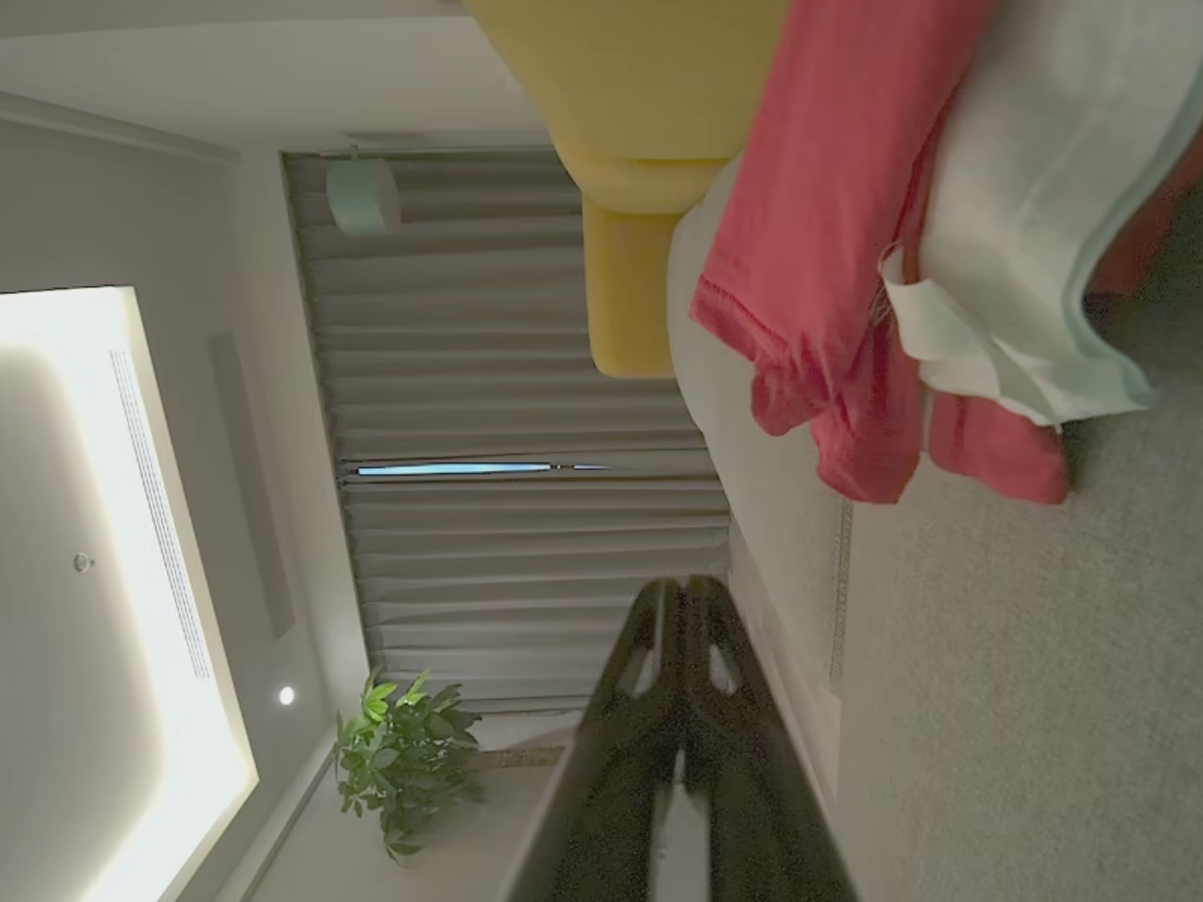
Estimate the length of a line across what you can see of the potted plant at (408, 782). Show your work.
Physical span ≈ 74.3 cm
Edge pixels: (402, 693), (414, 852)
Span in the image = √((414 - 402)² + (852 - 693)²) = 159 px
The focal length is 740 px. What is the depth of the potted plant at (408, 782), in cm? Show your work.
Depth = focal length · physical span / span in the image = 740 · 74.3 / 159 = 345.8 cm
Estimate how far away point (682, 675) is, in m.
0.083
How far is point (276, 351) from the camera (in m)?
3.558
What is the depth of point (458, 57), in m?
1.841
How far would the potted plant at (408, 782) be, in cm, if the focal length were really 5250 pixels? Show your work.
Depth = focal length · physical span / span in the image = 5250 · 74.3 / 159 = 2453.3 cm
